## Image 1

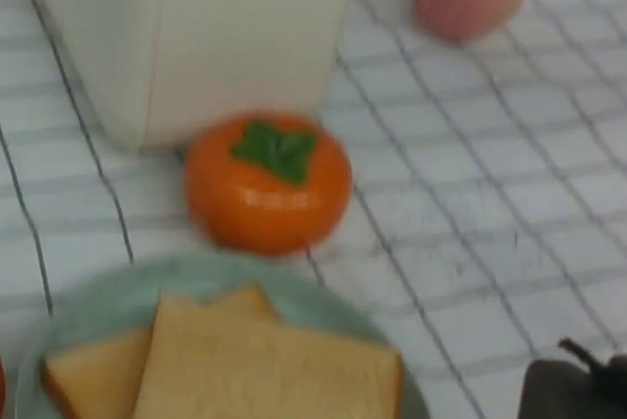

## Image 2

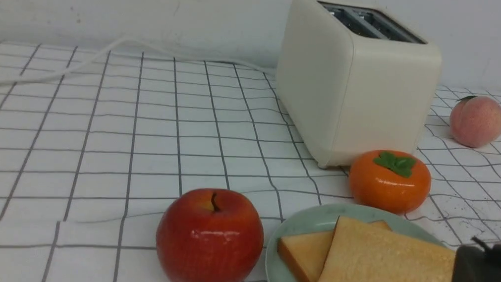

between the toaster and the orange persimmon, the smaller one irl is the orange persimmon.
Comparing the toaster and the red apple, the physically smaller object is the red apple.
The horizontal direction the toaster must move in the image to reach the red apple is left.
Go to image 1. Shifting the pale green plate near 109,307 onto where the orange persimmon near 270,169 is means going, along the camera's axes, 79mm right, 67mm up and 27mm forward.
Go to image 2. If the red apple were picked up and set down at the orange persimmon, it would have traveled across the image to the right.
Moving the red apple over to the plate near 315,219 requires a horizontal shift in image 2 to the right.
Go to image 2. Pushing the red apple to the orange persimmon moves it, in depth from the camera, farther
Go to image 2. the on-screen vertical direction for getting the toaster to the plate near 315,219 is down
